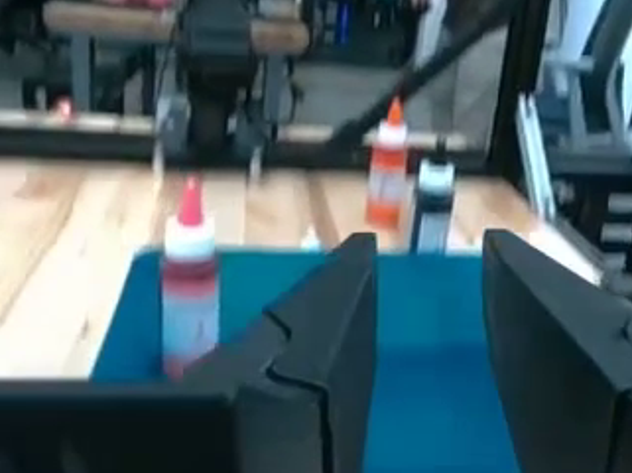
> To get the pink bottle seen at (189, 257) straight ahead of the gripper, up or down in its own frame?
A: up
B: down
B
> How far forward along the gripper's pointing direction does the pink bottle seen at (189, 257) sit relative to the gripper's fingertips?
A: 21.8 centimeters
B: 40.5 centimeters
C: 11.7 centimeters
A
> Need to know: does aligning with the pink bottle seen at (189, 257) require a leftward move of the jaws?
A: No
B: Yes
B
